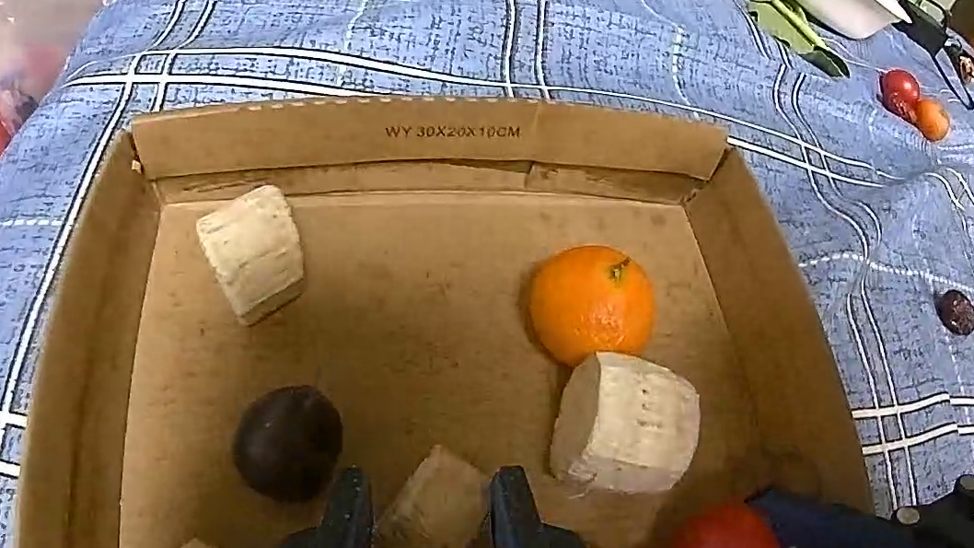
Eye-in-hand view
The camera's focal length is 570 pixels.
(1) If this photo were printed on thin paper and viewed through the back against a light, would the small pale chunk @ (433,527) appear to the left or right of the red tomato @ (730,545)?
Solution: right
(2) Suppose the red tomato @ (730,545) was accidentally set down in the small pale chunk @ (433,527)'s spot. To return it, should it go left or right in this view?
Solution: right
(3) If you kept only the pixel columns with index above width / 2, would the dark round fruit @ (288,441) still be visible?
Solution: no
